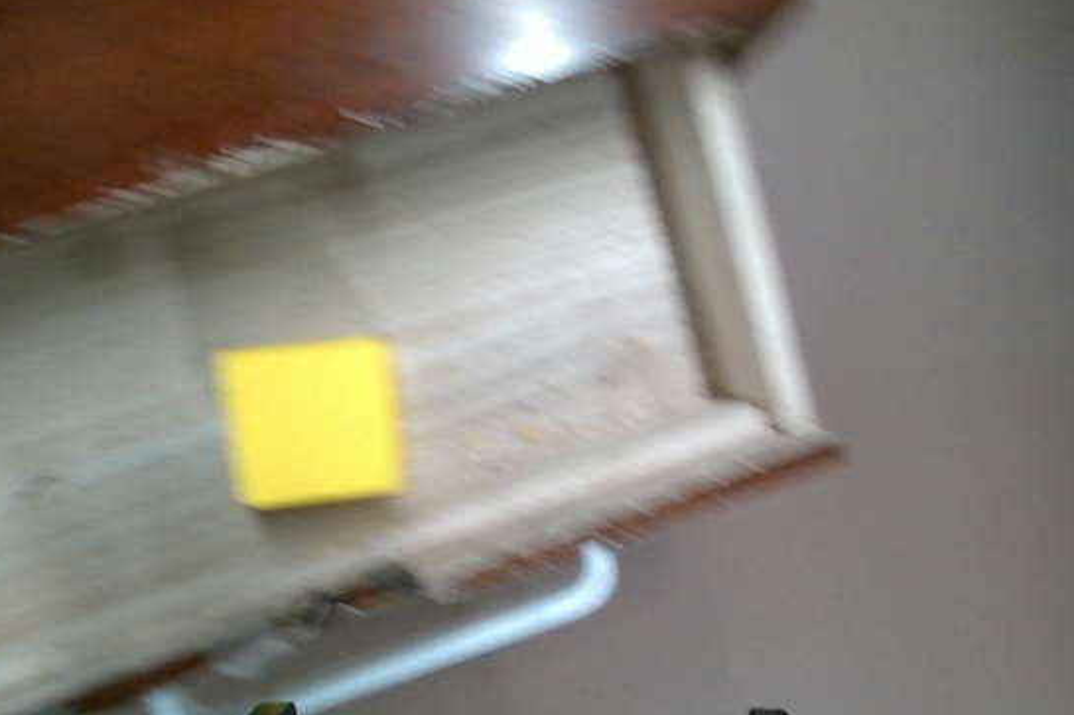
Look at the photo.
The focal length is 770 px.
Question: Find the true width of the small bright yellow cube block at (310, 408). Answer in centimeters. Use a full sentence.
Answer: A grasp on the small bright yellow cube block at (310, 408) requires a jaw opening of about 5.2cm.

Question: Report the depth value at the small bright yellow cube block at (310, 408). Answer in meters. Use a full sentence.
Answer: The small bright yellow cube block at (310, 408) lies at roughly 0.233m from the camera.

